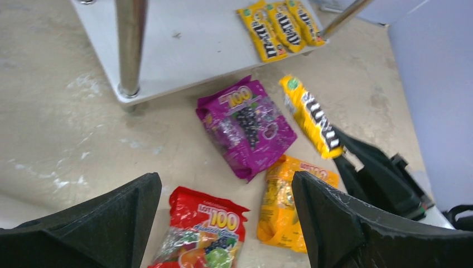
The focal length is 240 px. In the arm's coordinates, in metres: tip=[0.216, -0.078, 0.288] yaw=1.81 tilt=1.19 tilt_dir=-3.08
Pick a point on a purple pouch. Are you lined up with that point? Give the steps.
Purple pouch: at (247, 127)
Where the gripper would land if lowered vertically: (171, 199)
Gap right in the picture ~ 0.127 m
Gap up in the picture ~ 0.134 m
Picture right, in the arm's axes = (cos(yaw), sin(yaw)) = (cos(1.81), sin(1.81)) = (-0.237, 0.972)
Picture up, in the arm's axes = (-sin(yaw), cos(yaw)) = (-0.972, -0.237)
Move = gap right * picture right + gap up * picture up = 0.127 * (-0.237, 0.972) + 0.134 * (-0.972, -0.237) = (-0.160, 0.092) m
Goal = tip + move = (0.216, -0.078) + (-0.160, 0.092) = (0.056, 0.014) m
Length of the move = sqrt((-0.160)**2 + 0.092**2) = 0.185 m
Lined up (within 0.02 m)? 0.185 >= 0.02, so no
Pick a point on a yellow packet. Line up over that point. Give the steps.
Yellow packet: at (278, 231)
Where the gripper would land if lowered vertically: (171, 199)
Gap right in the picture ~ 0.182 m
Gap up in the picture ~ -0.046 m
Picture right, in the arm's axes = (cos(yaw), sin(yaw)) = (cos(1.81), sin(1.81)) = (-0.237, 0.972)
Picture up, in the arm's axes = (-sin(yaw), cos(yaw)) = (-0.972, -0.237)
Move = gap right * picture right + gap up * picture up = 0.182 * (-0.237, 0.972) + (-0.046) * (-0.972, -0.237) = (0.002, 0.188) m
Goal = tip + move = (0.216, -0.078) + (0.002, 0.188) = (0.218, 0.110) m
Length of the move = sqrt(0.002**2 + 0.188**2) = 0.188 m
Lined up already (within 0.02 m)? 0.188 >= 0.02, so no
